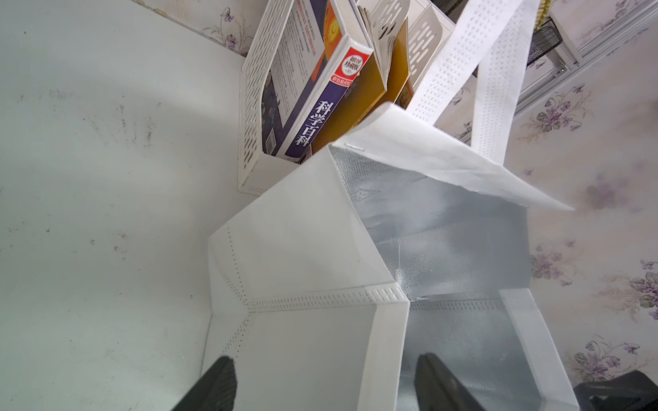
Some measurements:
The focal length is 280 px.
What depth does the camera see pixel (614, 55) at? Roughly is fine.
It's 28 inches away.
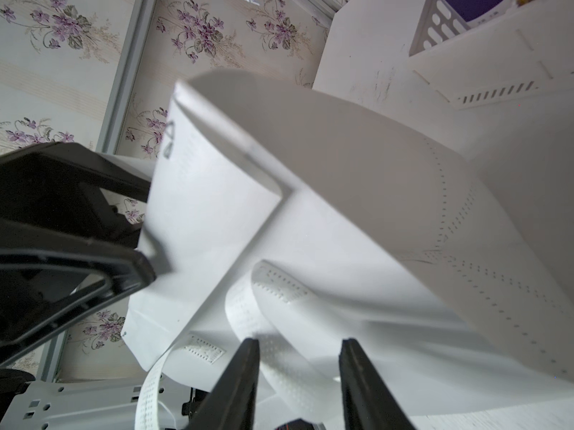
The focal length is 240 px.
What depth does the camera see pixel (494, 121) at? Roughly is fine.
It's 9 inches away.
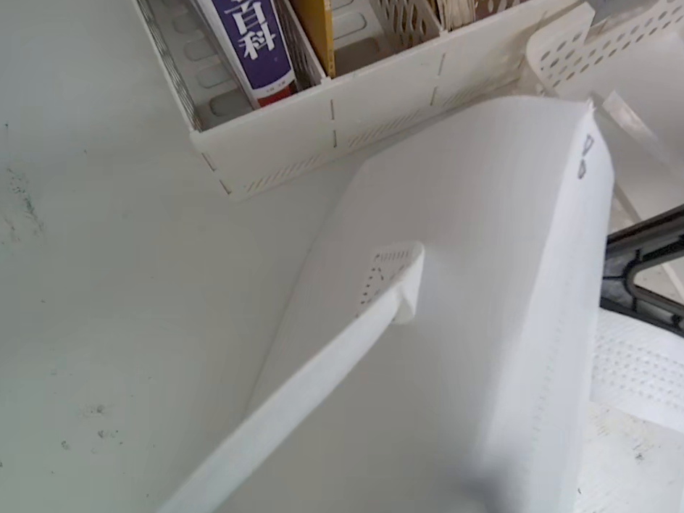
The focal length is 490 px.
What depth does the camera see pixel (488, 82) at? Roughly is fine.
It's 15 inches away.
